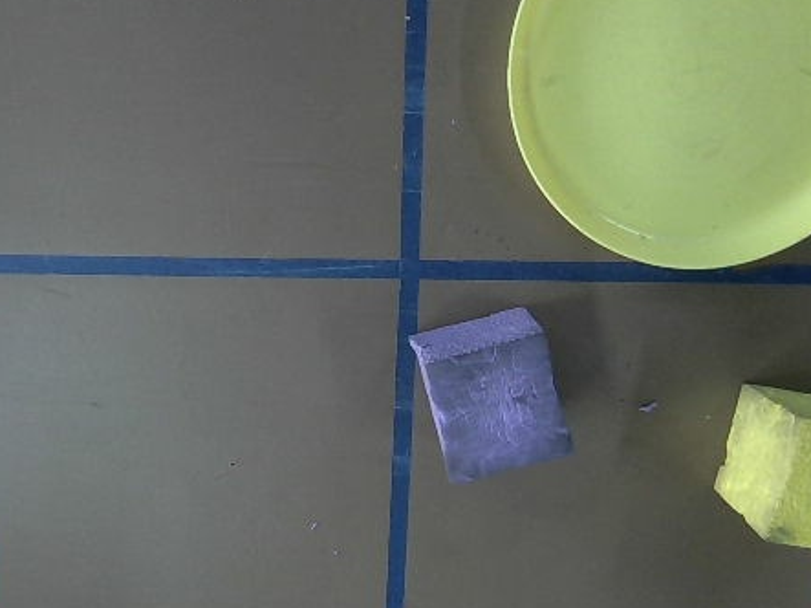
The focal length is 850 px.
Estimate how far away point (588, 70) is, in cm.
40.2
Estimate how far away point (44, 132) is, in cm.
43.1
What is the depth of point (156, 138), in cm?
42.8
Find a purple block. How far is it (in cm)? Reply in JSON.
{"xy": [491, 398], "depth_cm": 39.2}
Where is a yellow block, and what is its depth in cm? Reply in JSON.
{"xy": [810, 471], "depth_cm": 38.5}
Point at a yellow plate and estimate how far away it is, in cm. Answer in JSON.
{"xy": [705, 86], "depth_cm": 40.0}
